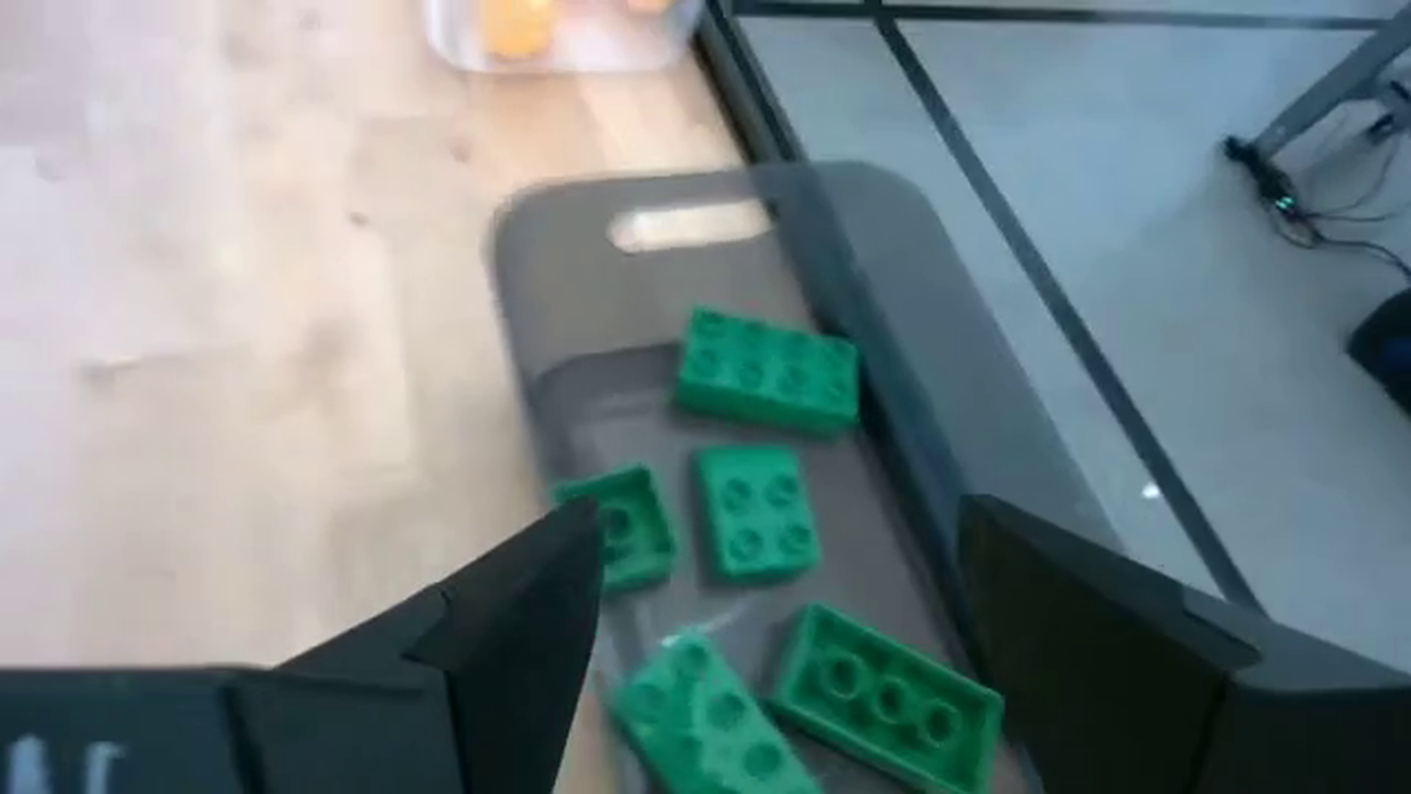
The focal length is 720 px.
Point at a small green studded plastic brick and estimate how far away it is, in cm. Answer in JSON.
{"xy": [752, 475], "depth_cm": 22.8}
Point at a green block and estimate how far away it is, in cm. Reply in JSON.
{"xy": [865, 693], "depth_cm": 20.1}
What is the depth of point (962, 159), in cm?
170.6
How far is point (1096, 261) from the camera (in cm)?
164.7
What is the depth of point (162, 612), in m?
0.19
